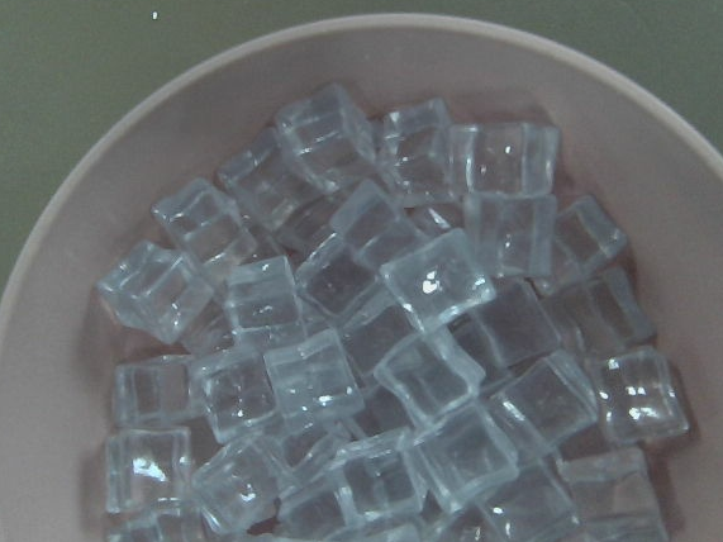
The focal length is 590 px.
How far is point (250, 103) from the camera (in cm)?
16.4
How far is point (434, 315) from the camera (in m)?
0.16
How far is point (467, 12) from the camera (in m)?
0.24
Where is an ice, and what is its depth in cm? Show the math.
Pixel: (148, 462)
Opposite edges: (107, 471), (190, 469)
Apparent size = √((190 - 107)² + (471 - 469)²) = 83 px
Physical size ≈ 2.5 cm
Depth = focal length · physical size / apparent size = 590 · 2.5 / 83 = 17.8 cm
